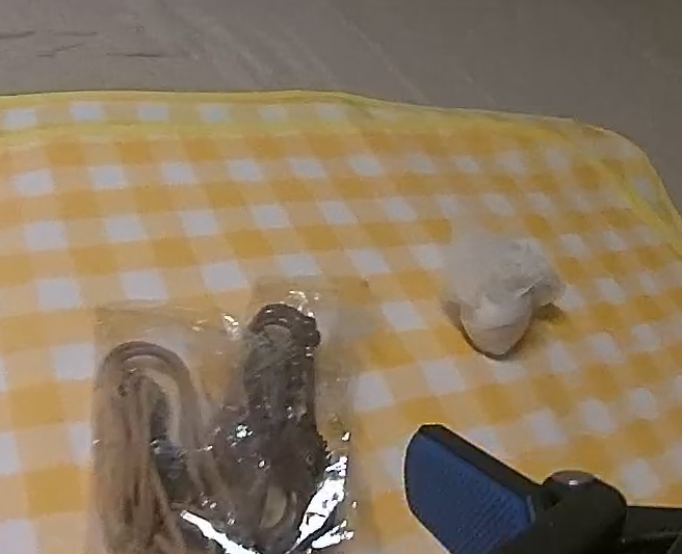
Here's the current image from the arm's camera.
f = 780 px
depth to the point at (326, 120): 49 cm
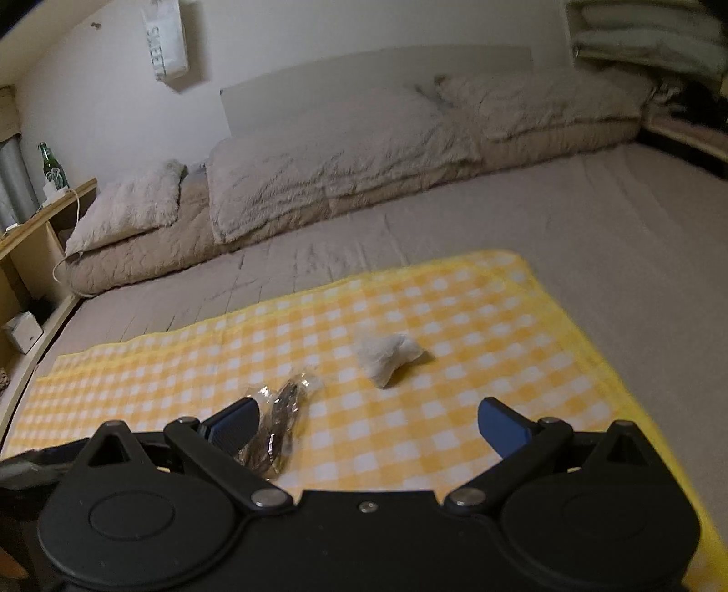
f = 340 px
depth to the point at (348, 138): 78 cm
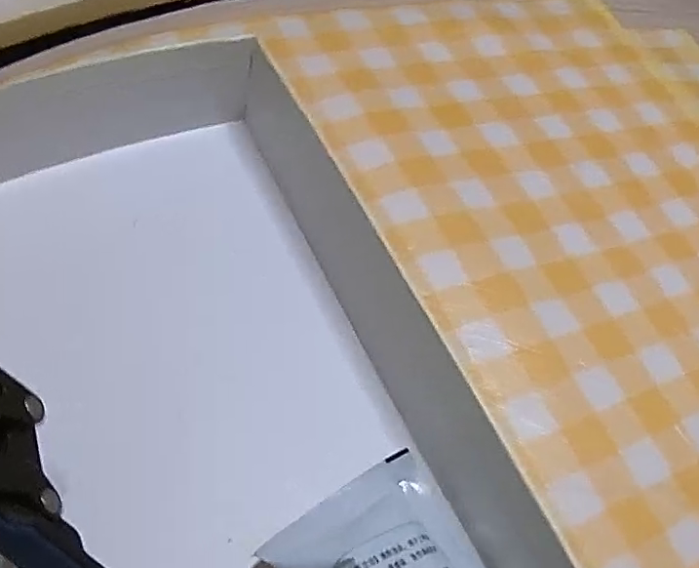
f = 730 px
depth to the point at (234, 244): 32 cm
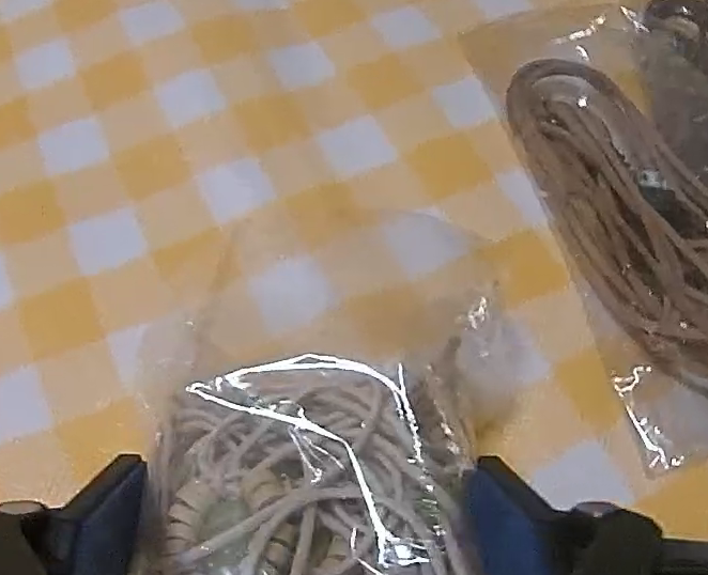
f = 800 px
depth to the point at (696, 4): 25 cm
